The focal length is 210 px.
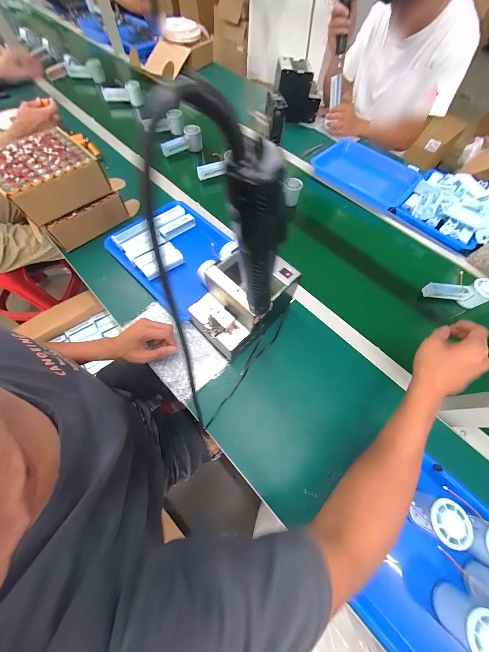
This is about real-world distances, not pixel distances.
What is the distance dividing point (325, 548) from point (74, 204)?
0.84 m

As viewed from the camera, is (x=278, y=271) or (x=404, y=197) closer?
(x=278, y=271)

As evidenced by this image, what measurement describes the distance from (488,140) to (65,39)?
256.5cm

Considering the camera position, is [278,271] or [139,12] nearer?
[278,271]

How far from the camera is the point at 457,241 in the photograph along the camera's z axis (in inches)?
23.73

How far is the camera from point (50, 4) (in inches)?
54.47

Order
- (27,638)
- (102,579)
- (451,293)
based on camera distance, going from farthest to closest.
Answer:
(451,293), (102,579), (27,638)

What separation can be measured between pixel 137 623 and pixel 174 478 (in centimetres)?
47.5

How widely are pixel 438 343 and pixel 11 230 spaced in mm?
1352

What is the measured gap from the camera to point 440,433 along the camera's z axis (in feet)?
1.40

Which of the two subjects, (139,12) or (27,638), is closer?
(27,638)

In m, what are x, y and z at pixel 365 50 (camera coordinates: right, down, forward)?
(0.454, -1.035, 0.784)

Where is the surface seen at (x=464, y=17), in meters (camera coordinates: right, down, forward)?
(0.644, -0.904, 0.611)

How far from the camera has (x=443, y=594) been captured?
31.3cm

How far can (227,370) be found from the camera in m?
0.44

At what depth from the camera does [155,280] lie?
1.684ft

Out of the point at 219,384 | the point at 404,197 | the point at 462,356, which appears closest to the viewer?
the point at 462,356

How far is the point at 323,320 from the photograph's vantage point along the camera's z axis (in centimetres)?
50.6

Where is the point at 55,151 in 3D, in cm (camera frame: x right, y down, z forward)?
(-41.9, -38.7, 46.3)

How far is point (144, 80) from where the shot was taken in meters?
0.82

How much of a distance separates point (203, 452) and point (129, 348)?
1.179 ft

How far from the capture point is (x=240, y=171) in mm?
115

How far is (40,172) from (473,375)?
2.827ft
